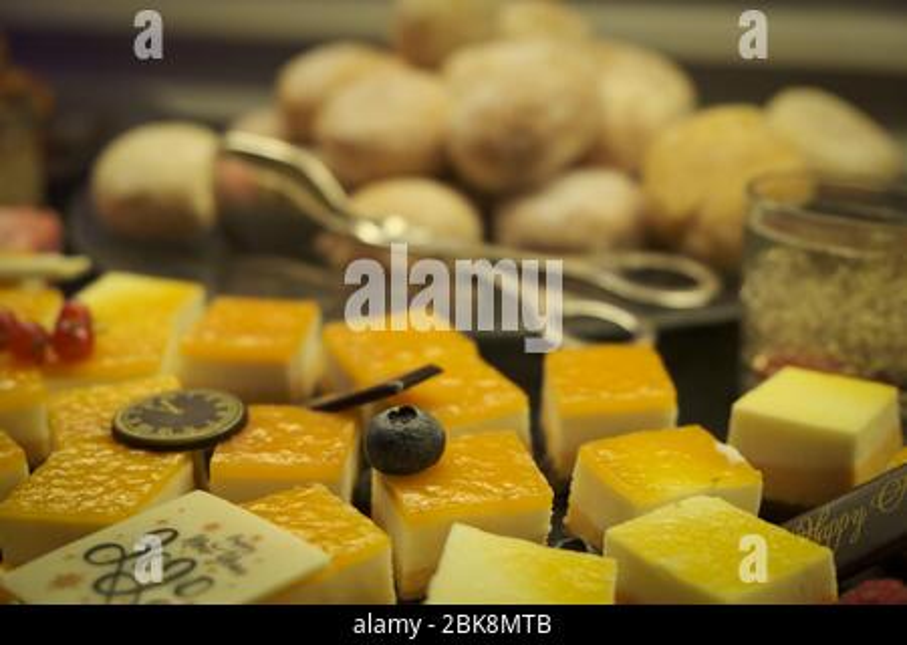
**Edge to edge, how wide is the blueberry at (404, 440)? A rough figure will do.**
16 mm

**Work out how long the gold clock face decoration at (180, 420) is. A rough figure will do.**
29 mm

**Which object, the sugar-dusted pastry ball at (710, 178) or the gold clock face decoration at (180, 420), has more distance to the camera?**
The sugar-dusted pastry ball

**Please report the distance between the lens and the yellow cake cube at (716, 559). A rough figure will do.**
333 mm

